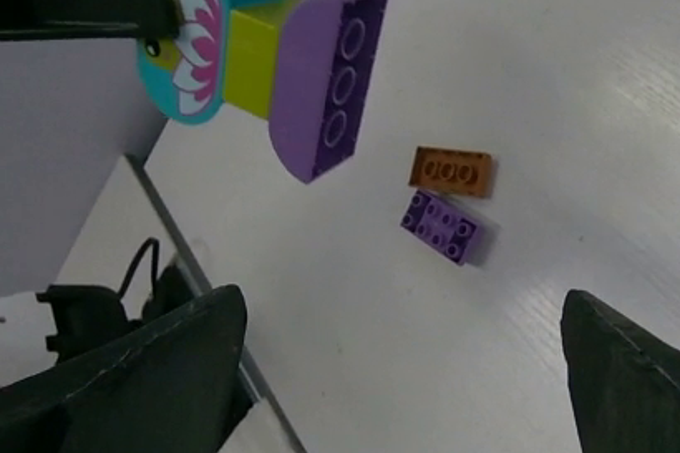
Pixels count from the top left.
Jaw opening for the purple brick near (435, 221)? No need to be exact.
Somewhere near 31 mm.
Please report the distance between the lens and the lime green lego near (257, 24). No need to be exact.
The lime green lego near (257, 24) sits about 199 mm away.
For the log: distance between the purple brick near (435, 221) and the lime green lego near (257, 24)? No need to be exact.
Close to 273 mm.
